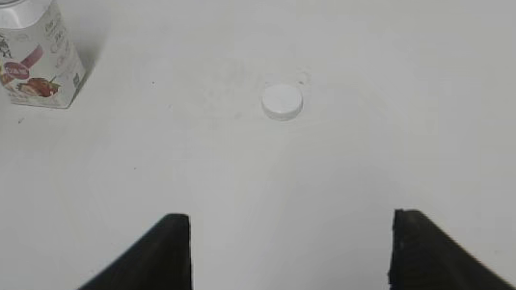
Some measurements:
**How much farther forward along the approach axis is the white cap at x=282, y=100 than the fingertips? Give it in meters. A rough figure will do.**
0.31 meters

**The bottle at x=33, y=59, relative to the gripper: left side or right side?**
left

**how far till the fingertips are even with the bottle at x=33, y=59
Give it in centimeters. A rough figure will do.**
28 centimeters

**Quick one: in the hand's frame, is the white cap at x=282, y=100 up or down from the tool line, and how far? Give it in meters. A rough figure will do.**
down 0.06 meters

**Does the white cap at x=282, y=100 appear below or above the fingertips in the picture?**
above

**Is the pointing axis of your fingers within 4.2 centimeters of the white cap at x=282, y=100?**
nope

